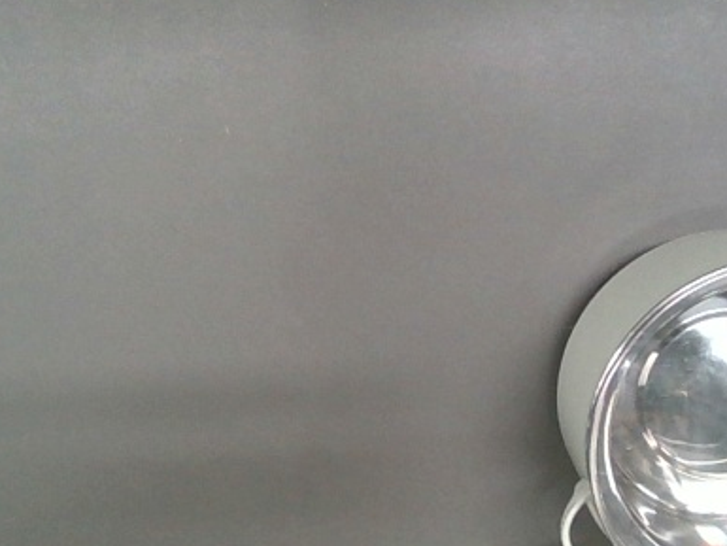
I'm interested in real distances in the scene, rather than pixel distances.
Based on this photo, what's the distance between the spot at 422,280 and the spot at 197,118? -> 21.3 centimeters
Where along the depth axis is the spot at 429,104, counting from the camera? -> 56.0 centimeters
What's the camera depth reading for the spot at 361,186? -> 57.4 centimeters
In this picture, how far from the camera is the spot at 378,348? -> 59.3 centimeters
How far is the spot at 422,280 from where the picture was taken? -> 58.1 centimeters
